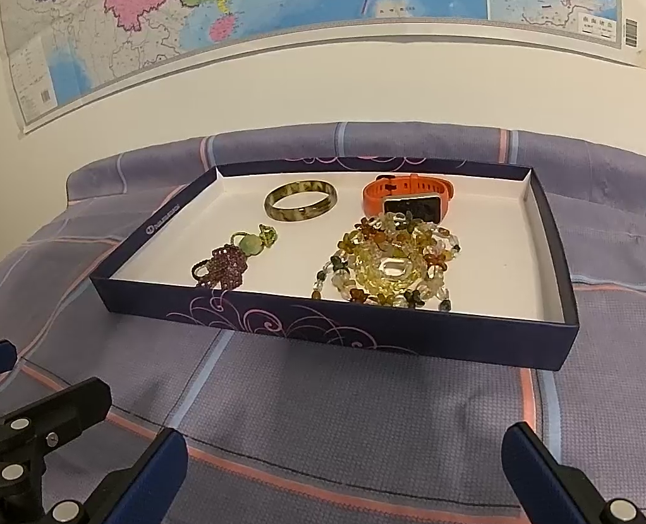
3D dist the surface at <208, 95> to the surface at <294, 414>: 41 centimeters
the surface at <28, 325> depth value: 26 centimeters
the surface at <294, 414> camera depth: 17 centimeters
